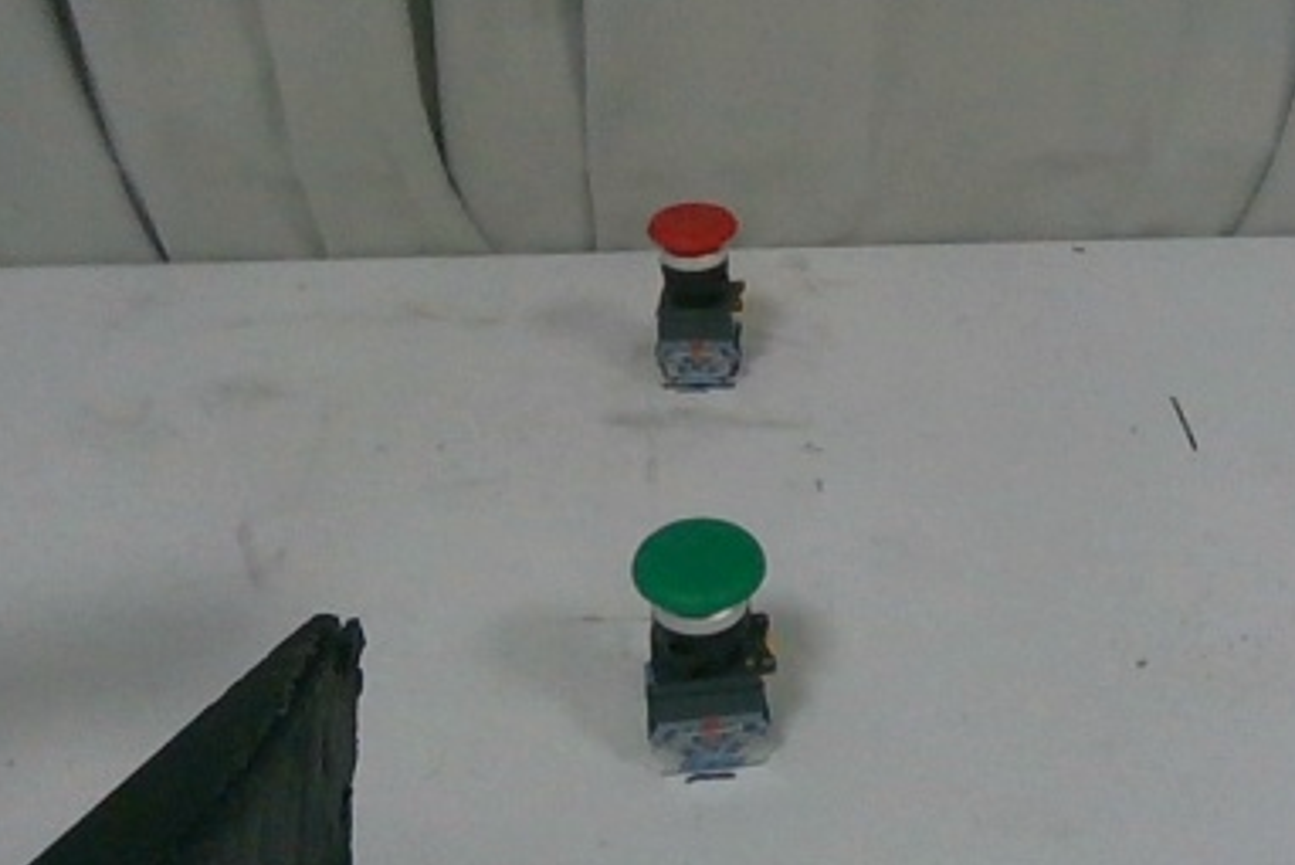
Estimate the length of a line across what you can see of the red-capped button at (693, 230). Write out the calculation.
Real size ≈ 3.7 cm
Edges: (649, 230), (737, 230)
Size in the image = 737 − 649 = 88 px
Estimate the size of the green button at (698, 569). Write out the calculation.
Real size ≈ 3.6 cm
Edges: (635, 569), (764, 569)
Size in the image = 764 − 635 = 129 px
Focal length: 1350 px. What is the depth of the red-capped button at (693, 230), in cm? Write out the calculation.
Depth = focal length × real size / size in the image = 1350 × 3.7 / 88 = 56.8 cm
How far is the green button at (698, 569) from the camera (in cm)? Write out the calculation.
Depth = focal length × real size / size in the image = 1350 × 3.6 / 129 = 37.7 cm
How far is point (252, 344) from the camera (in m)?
0.639
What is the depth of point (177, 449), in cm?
56.8
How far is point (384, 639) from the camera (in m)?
0.467
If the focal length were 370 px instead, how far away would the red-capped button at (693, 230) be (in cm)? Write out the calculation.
Depth = focal length × real size / size in the image = 370 × 3.7 / 88 = 15.6 cm
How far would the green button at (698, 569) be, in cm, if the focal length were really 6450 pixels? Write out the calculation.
Depth = focal length × real size / size in the image = 6450 × 3.6 / 129 = 180.0 cm
